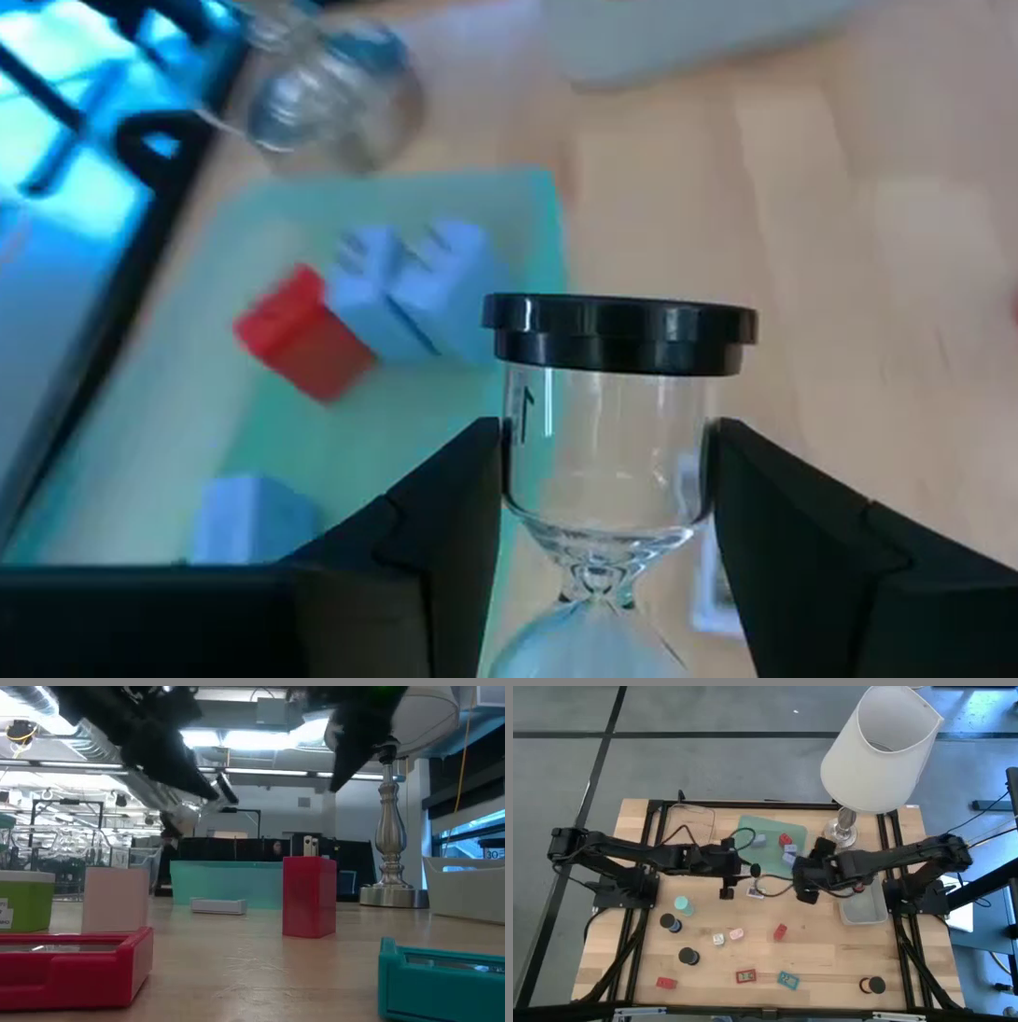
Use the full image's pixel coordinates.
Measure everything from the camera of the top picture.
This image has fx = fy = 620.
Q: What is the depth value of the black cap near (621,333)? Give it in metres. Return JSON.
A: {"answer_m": 0.086}
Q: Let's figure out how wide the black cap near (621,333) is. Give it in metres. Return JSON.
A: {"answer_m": 0.011}
